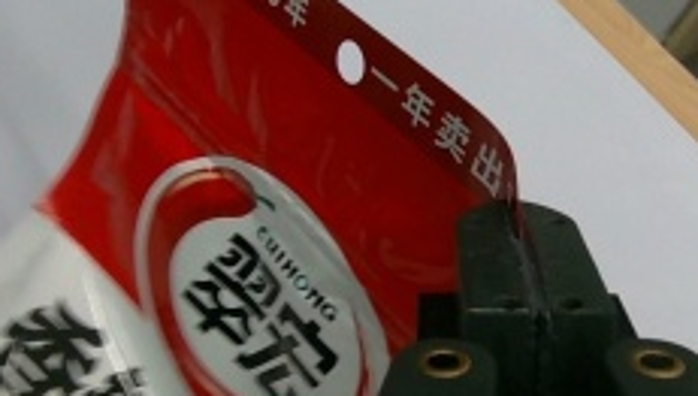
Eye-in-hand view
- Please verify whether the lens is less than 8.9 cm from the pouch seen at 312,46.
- No.
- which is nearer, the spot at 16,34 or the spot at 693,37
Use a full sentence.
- Looking at the spot at 16,34 and the spot at 693,37, the camera sits closer to the spot at 16,34.
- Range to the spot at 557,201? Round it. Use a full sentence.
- The spot at 557,201 sits 32 cm from the camera.
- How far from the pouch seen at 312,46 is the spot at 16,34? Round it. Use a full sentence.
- The real-world distance between the spot at 16,34 and the pouch seen at 312,46 is approximately 21 cm.
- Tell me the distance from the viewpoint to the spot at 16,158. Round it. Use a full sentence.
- Seen from the camera, the spot at 16,158 lies at a depth of 27 cm.
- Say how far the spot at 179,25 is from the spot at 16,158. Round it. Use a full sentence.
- The real-world distance between the spot at 179,25 and the spot at 16,158 is approximately 13 cm.
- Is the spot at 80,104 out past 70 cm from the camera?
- No.
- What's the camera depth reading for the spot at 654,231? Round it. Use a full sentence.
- The camera depth at the spot at 654,231 is 32 cm.
